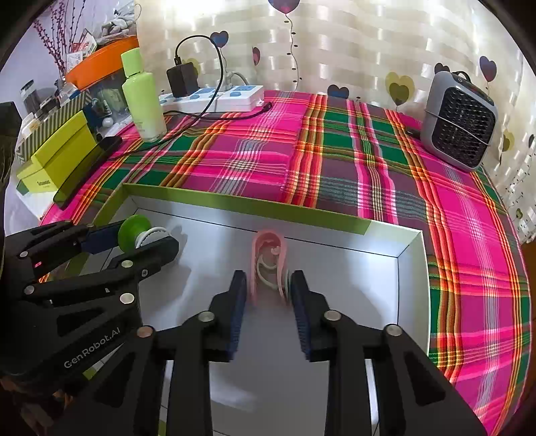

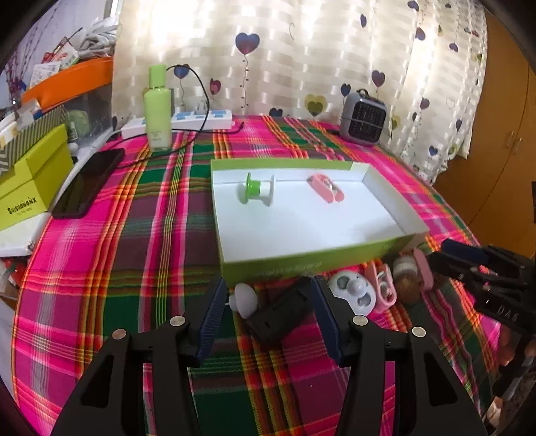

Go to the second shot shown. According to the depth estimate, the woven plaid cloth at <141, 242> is 17.4 cm from the camera.
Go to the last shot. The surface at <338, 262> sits 17.3 cm from the camera.
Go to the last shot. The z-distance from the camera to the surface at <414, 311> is 15.6 cm.
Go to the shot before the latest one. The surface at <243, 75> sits 37.0 cm from the camera.
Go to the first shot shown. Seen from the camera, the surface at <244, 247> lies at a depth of 14.5 cm.
